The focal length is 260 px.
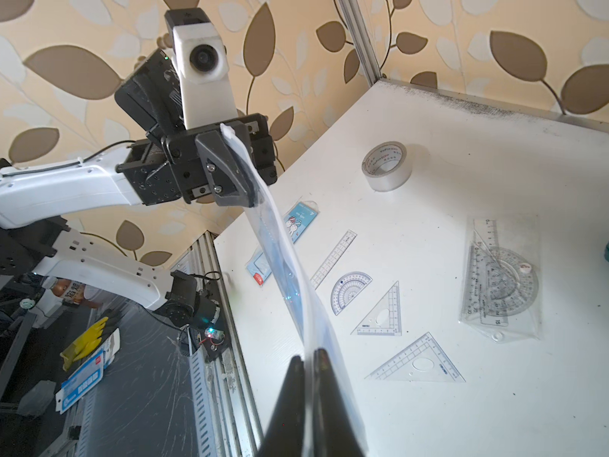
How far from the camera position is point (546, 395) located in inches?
11.25

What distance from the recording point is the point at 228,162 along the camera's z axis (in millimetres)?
205

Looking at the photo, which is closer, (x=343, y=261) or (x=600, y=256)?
(x=600, y=256)

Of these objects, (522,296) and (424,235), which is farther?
(424,235)

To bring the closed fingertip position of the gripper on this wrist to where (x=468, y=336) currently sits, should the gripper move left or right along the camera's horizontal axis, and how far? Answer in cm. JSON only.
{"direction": "right", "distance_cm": 22.0}

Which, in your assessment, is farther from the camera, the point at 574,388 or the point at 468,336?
the point at 468,336

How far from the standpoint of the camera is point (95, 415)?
2.229 ft

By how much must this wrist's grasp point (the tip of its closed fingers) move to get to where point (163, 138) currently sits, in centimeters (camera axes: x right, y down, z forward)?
(-13.9, -13.2, 15.3)

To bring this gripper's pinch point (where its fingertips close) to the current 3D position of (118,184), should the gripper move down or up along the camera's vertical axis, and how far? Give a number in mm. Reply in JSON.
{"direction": "up", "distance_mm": 99}

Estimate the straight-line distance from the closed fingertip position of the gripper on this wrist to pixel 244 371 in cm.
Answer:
48.9

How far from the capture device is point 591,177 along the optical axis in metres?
0.36

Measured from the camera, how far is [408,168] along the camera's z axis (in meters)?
0.52

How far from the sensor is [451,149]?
1.686 feet

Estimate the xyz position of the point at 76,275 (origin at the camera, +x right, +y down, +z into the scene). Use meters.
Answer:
(-0.374, 0.071, 0.418)

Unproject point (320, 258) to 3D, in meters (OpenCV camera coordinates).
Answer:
(0.036, 0.059, 0.549)

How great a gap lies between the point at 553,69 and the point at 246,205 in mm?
540

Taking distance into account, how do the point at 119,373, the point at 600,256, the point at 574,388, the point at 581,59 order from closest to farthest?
the point at 574,388 → the point at 600,256 → the point at 581,59 → the point at 119,373

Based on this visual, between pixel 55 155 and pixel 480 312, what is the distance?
2.924ft

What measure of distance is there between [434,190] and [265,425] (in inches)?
19.49

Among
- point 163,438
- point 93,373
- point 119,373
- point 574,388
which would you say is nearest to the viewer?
point 574,388

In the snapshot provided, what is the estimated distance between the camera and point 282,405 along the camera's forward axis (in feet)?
0.23

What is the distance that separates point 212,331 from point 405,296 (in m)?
0.42

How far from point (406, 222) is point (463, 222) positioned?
91 millimetres

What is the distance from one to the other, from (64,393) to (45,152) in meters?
0.69

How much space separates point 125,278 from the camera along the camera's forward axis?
0.47m

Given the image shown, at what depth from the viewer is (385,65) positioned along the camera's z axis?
0.77 meters

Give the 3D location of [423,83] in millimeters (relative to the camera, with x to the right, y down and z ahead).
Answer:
(318, -363, 680)
